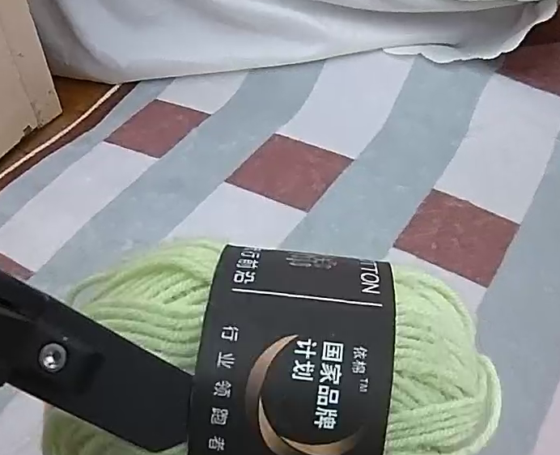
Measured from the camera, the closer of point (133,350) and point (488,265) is point (133,350).
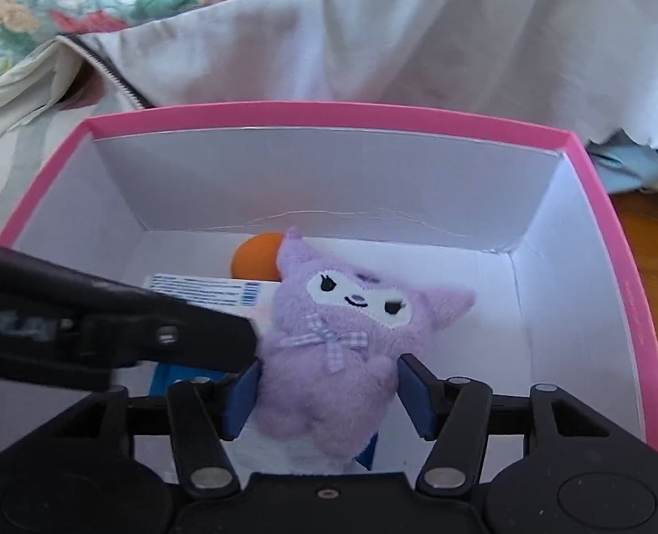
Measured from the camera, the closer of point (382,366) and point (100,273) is point (382,366).
